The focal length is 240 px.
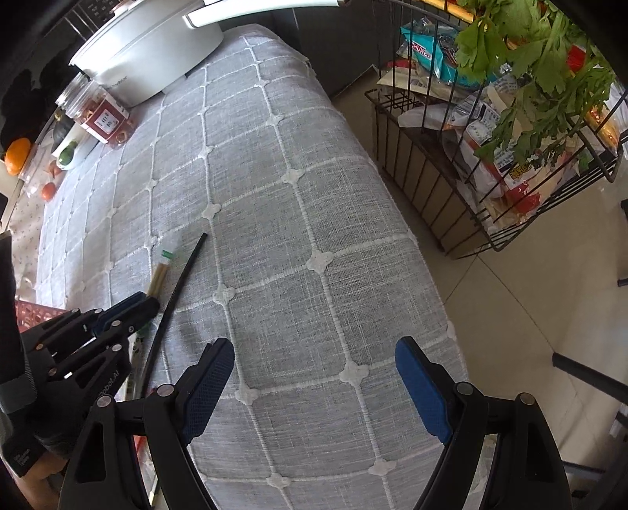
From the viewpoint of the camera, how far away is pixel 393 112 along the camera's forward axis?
28.4 centimetres

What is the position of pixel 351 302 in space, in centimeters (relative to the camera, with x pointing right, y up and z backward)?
(2.1, -1.5, -14.2)

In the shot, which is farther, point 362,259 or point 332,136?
point 332,136

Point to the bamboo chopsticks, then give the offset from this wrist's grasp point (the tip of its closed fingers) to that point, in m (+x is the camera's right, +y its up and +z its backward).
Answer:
(159, 277), offset (-0.132, 0.036, -0.043)

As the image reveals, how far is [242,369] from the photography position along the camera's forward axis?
0.148 m

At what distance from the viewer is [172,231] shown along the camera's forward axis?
0.182 m

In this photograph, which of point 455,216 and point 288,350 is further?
point 455,216

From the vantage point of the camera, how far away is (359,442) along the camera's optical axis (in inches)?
4.84

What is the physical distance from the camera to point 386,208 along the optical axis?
0.512 ft

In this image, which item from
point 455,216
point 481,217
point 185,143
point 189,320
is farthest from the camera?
point 455,216

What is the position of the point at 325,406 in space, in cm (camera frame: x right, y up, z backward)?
(0.6, -7.9, -13.2)

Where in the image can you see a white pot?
(149, 51)

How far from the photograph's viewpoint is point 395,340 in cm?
13.5

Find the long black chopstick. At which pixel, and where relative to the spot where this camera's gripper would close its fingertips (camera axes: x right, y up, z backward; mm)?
(177, 290), offset (-111, 25, -40)

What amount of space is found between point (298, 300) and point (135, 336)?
0.521 ft

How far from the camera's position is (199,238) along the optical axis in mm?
175

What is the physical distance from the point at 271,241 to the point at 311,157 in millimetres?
73

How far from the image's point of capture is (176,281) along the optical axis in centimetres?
17.2

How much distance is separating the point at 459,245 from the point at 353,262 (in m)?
0.289

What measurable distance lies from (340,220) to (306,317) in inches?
2.60
